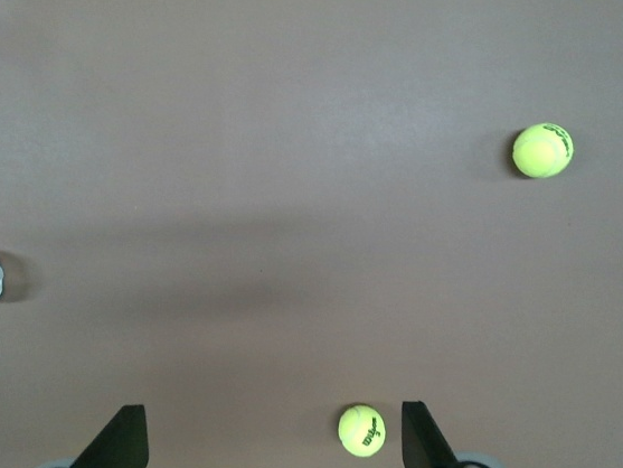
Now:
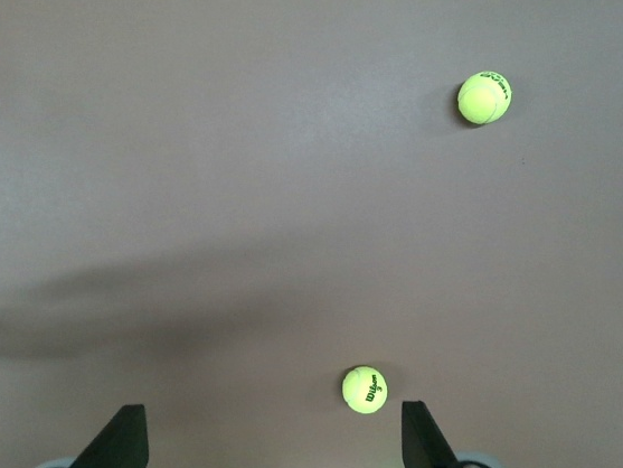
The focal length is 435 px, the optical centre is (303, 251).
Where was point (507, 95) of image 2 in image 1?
[568, 153]
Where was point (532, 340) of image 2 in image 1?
[544, 408]
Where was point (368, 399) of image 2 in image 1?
[365, 442]
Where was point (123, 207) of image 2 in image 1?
[141, 201]
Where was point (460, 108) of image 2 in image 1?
[514, 156]
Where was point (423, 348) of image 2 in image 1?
[429, 397]
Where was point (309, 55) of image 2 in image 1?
[364, 74]
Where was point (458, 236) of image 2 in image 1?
[486, 289]
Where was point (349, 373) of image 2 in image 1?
[348, 410]
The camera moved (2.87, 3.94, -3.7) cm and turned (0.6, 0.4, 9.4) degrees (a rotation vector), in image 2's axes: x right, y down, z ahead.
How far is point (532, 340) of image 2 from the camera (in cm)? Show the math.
Match in image 1: (544, 408)
Lens distortion: small
Without the rotation = (544, 408) rotated by (-0.6, -0.4, -9.4) degrees = (564, 371)
Disparity in x = 564 - 532 = 32 px
Pixels from centre = 564 - 303 = 261 px
Depth = (focal length · move right - pixels from centre · move ahead) / disparity = (435 · 2.87 - 261 · (-3.7)) / 32 = (1248.45 - (-965.7)) / 32 = 2214.15 / 32 = 69.2 cm
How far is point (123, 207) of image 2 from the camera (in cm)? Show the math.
Match in image 1: (141, 201)
Lens distortion: small
Without the rotation = (141, 201) rotated by (-0.6, -0.4, -9.4) degrees = (132, 233)
Disparity in y = 233 - 207 = 26 px
Pixels from centre = 233 - 251 = -18 px
Depth = (focal length · move down - pixels from centre · move ahead) / disparity = (435 · 3.94 - (-18) · (-3.7)) / 26 = (1713.9 - 66.6) / 26 = 1647.3 / 26 = 63.4 cm
